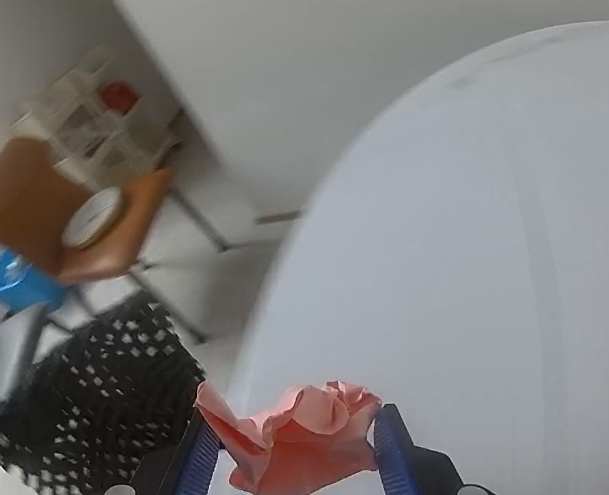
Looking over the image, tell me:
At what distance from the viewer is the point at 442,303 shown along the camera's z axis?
12.24 inches

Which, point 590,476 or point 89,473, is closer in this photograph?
point 89,473

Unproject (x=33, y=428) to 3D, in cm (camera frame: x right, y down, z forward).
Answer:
(-13.5, 8.5, 16.3)

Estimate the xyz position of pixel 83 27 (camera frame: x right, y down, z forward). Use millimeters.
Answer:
(-1305, -1391, 2057)

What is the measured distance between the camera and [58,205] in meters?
1.350

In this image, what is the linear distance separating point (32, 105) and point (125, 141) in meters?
0.580

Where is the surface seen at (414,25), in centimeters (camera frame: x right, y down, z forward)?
(28.1, -58.1, 95.8)

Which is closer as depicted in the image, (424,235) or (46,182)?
(424,235)

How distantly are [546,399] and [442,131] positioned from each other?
31.6 centimetres

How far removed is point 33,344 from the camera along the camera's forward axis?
1.101 metres

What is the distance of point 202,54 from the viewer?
3.728 ft

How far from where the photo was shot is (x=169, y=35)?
1.094 m

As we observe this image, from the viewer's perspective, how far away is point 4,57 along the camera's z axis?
1.583m

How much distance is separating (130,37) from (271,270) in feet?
6.716

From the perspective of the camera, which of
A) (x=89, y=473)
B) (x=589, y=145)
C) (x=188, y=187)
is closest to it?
(x=89, y=473)

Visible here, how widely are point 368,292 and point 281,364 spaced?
9.3 cm

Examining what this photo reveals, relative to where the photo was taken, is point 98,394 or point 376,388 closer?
point 98,394

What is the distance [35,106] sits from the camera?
161.3 cm

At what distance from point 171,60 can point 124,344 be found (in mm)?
1193

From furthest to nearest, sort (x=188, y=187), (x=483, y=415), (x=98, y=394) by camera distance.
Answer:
1. (x=188, y=187)
2. (x=483, y=415)
3. (x=98, y=394)

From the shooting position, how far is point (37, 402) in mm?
170

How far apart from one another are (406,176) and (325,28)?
2.587 ft

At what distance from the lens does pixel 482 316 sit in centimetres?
29.0
